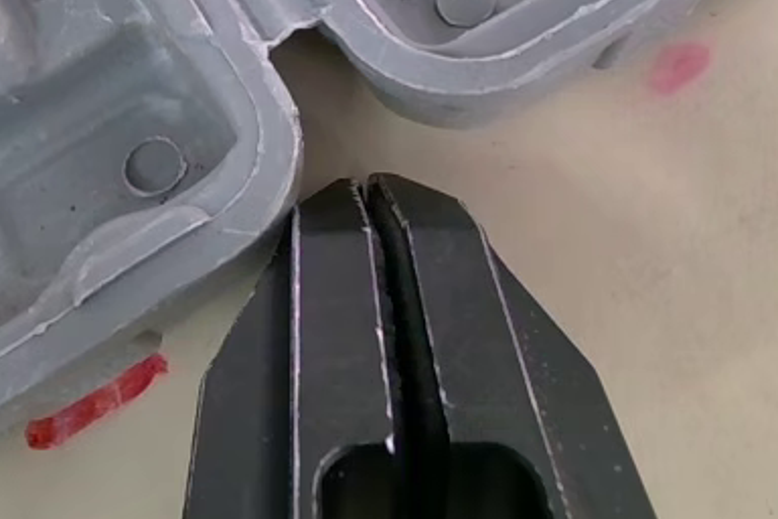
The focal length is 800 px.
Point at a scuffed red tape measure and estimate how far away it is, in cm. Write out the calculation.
Pixel: (47, 432)
Edge pixels: (27, 443), (167, 366)
Size in the image = √((167 - 27)² + (443 - 366)²) = 160 px
Physical size ≈ 2.0 cm
Distance from the camera = focal length × physical size / size in the image = 800 × 2.0 / 160 = 10.0 cm
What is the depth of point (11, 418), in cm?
8.3
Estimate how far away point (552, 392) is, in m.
0.062
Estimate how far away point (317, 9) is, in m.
0.089
